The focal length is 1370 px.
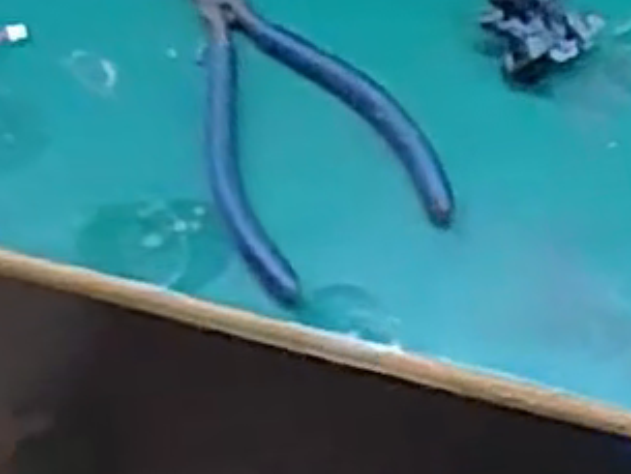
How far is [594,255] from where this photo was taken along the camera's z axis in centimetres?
38.9

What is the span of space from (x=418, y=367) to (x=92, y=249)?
0.100 meters

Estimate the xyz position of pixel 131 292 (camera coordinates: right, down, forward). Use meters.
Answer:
(-0.052, 0.016, 0.400)

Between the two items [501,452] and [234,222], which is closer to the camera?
[234,222]

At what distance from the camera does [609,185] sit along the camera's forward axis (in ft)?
1.312

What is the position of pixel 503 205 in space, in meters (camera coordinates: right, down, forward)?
(0.055, -0.009, 0.400)

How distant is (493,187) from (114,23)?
0.423 feet

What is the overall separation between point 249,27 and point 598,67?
108 mm

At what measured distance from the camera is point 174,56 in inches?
16.86

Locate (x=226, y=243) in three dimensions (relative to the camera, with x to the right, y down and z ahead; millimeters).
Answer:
(-25, 2, 399)

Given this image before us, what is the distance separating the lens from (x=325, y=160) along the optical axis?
41.1 centimetres

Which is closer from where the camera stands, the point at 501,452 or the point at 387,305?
the point at 387,305

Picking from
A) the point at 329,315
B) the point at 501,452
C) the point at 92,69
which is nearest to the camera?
the point at 329,315

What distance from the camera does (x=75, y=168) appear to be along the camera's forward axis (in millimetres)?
416

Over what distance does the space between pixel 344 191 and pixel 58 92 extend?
0.311 ft

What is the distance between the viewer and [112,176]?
41.3 cm

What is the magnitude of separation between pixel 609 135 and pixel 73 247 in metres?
0.161

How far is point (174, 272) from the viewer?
0.394 metres

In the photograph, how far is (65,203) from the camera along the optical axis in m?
0.409

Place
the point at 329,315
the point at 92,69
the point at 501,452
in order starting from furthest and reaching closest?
the point at 501,452
the point at 92,69
the point at 329,315

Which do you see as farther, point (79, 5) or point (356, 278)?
point (79, 5)

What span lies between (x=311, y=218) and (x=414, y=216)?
3.0cm

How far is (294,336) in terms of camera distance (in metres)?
0.389
